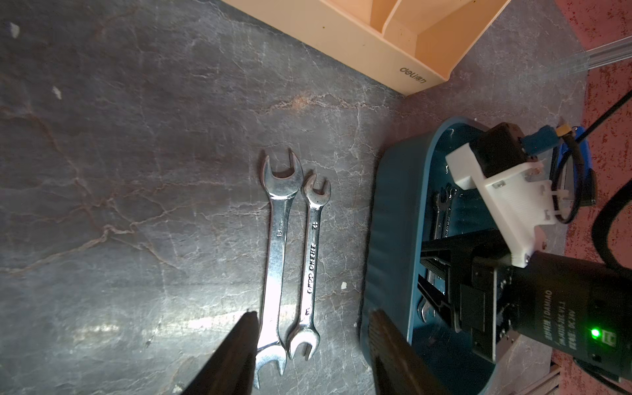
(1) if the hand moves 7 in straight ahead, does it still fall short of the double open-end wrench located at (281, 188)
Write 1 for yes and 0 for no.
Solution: 0
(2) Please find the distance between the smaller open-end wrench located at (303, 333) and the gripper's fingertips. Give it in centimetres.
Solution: Distance is 11.5 cm.
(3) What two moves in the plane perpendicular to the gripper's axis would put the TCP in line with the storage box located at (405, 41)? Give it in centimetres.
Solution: The gripper should go 9.4 cm to the right and 11.7 cm up.
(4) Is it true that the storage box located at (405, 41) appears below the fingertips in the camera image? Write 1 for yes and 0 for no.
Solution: 0.
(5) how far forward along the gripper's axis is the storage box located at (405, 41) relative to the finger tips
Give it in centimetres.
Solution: Roughly 20.7 cm.
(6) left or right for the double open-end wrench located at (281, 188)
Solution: Easy: left.
